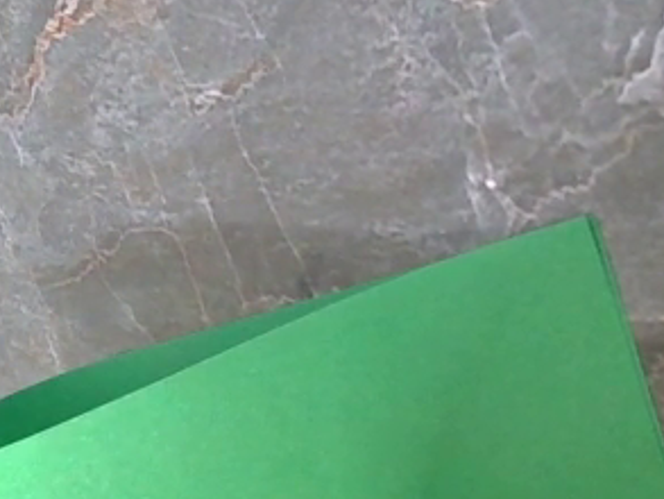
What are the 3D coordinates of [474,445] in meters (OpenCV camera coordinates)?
(0.014, 0.019, 0.084)

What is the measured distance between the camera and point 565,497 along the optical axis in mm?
81

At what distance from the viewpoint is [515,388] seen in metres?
0.081

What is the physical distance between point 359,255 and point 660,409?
0.034 meters

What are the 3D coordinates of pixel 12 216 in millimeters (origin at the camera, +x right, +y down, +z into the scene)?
(-44, -5, 131)

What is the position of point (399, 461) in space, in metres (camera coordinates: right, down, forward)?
(0.007, 0.021, 0.089)

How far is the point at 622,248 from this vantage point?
0.072 metres

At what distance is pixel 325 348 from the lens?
9.0 cm

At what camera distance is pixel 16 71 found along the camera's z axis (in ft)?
0.404

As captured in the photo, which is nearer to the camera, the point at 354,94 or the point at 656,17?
the point at 656,17

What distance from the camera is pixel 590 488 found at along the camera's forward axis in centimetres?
7.9

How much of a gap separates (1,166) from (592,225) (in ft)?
0.295

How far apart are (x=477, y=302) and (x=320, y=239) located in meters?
0.020

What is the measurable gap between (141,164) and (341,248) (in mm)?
31

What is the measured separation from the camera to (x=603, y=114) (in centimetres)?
7.0

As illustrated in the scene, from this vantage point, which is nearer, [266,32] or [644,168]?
[644,168]

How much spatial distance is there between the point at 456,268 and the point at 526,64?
0.020 metres

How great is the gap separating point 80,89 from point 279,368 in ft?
0.152

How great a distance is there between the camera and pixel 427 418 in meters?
0.086

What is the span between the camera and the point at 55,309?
130 millimetres
